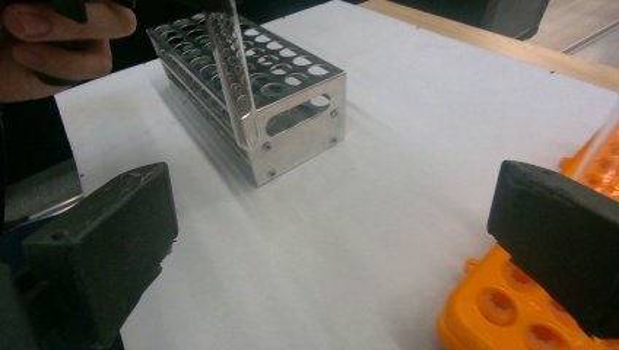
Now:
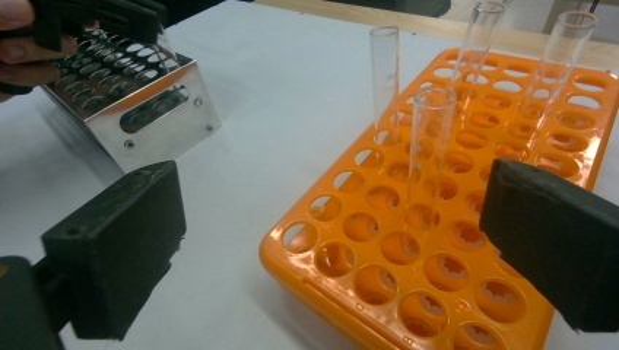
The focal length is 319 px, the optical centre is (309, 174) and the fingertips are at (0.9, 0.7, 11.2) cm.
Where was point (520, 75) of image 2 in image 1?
out of view
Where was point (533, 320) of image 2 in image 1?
out of view
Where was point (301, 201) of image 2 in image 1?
[488, 263]
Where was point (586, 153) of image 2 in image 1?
out of view
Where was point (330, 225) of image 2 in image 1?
[532, 300]
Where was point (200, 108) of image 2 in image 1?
[333, 120]
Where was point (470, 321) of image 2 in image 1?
out of view
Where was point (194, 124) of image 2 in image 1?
[323, 135]
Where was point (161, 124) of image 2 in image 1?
[297, 130]
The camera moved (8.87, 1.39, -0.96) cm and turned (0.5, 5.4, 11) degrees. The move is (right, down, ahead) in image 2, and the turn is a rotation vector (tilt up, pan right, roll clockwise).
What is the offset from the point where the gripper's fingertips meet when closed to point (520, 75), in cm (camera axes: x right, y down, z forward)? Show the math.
Match in image 1: out of view, so can't triangulate
Depth ~ 24.5 cm
Right of the camera ~ 16.4 cm
Down from the camera ~ -7.8 cm
Offset = (right, down, depth) - fingertips = (16.4, -7.8, 24.5) - (0.9, 0.7, 11.2) = (15.5, -8.5, 13.3) cm
If I closed now, would that point be between the fingertips? no
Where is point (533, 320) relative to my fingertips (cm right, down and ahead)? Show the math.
Match in image 1: out of view, so can't triangulate
Depth ~ 12.2 cm
Right of the camera = (x - centre x) * depth / focal length = (533 - 309) * 12.2 / 319 = 8.6 cm
Down from the camera = (y - centre y) * depth / focal length = (320 - 174) * 12.2 / 319 = 5.6 cm
Offset = (right, down, depth) - fingertips = (8.6, 5.6, 12.2) - (0.9, 0.7, 11.2) = (7.7, 4.9, 1.0) cm
If I closed now, would that point be between the fingertips? no
